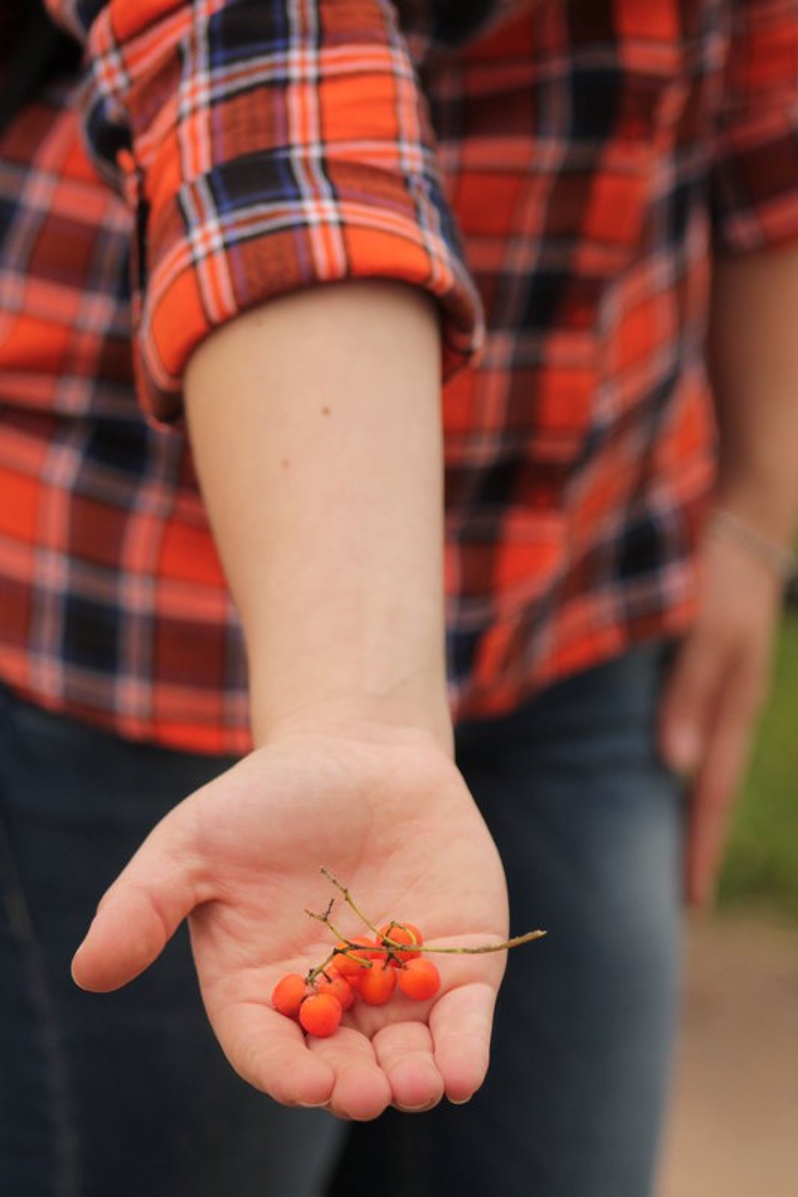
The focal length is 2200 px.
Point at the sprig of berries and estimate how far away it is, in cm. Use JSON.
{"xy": [368, 970], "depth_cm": 57.6}
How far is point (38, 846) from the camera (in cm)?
71.0
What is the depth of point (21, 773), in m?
0.711
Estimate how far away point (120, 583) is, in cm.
70.3
